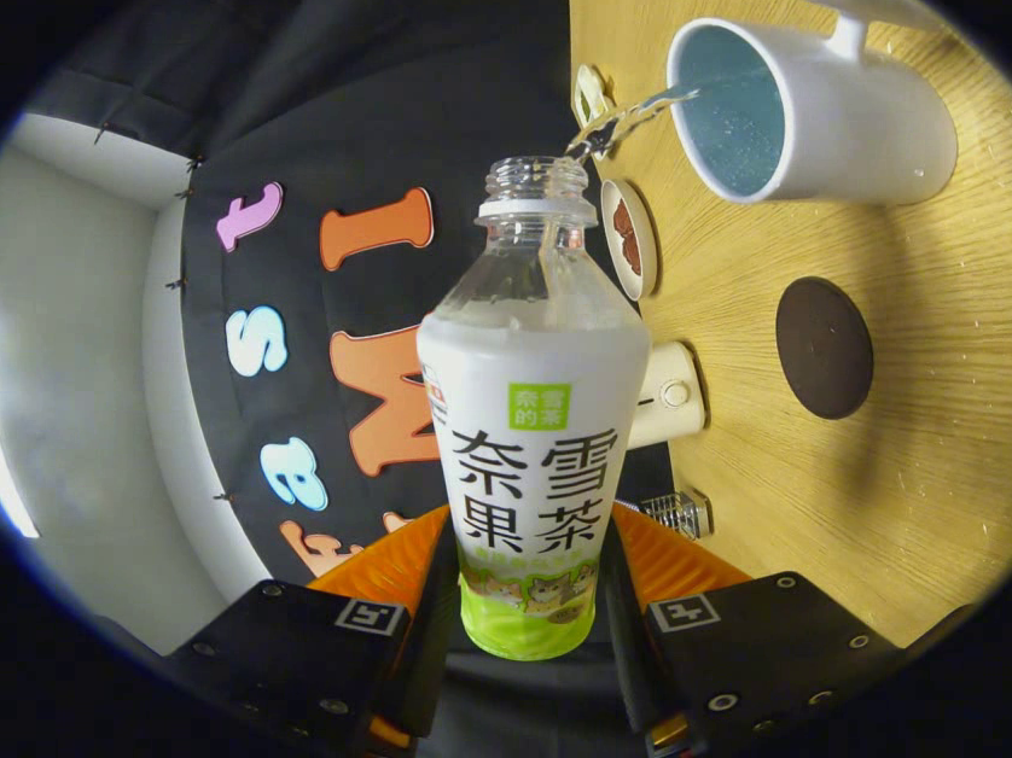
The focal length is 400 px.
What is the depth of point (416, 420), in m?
0.766
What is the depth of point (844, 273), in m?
0.162
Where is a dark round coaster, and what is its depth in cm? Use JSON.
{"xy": [823, 331], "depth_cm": 19.2}
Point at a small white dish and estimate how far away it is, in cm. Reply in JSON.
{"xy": [634, 207], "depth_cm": 49.2}
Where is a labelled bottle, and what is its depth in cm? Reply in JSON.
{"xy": [533, 337], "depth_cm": 7.7}
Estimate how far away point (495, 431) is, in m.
0.082
